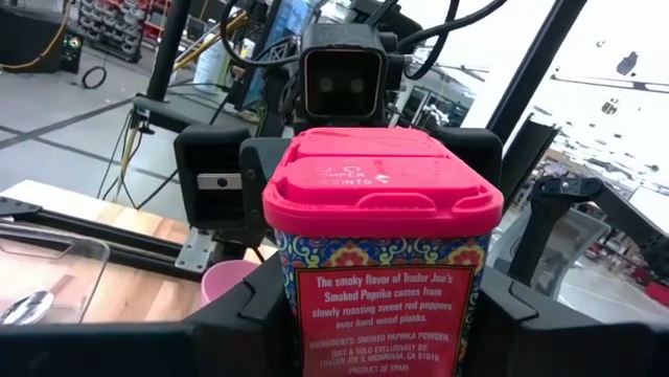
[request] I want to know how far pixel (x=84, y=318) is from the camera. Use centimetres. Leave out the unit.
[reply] 45.3
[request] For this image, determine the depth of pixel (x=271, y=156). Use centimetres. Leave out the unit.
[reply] 17.4
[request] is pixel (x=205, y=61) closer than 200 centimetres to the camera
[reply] Yes
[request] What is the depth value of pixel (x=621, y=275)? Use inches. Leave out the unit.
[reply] 180.6
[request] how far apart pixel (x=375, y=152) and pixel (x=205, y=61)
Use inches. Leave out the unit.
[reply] 51.7
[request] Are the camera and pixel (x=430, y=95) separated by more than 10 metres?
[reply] No
